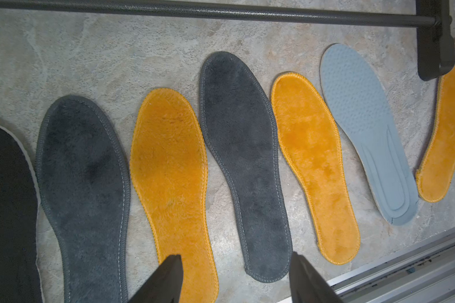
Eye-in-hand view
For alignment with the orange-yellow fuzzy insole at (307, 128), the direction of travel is right.
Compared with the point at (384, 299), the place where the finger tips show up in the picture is higher.
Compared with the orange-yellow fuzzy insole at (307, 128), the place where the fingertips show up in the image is lower.
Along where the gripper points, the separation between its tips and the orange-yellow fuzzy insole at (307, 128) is 0.17 metres.
